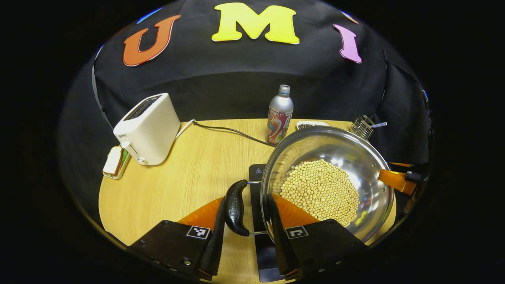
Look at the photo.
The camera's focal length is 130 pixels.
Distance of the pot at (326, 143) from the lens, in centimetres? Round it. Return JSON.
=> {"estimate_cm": 22}
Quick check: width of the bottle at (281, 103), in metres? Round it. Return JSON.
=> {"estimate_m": 0.06}
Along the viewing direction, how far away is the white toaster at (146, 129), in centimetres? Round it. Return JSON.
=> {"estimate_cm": 23}
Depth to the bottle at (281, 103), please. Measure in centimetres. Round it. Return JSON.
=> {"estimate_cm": 28}
